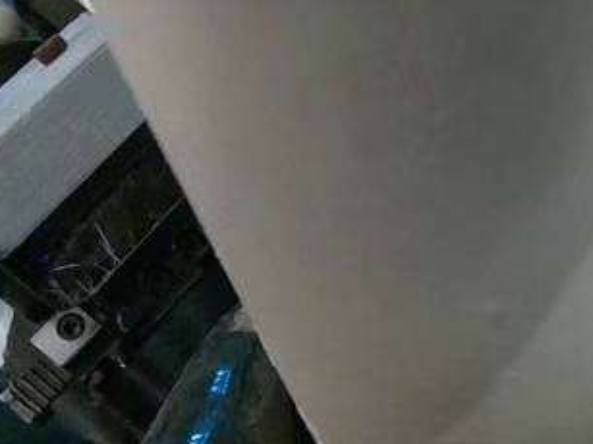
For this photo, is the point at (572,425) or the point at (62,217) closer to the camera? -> the point at (572,425)
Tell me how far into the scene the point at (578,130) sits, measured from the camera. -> 53 mm
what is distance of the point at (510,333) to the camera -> 54 mm
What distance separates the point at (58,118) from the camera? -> 125 mm
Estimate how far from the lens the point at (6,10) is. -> 177 mm
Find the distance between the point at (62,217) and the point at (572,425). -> 94 mm
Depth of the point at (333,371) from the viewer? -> 59 mm
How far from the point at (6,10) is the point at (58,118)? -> 65 mm
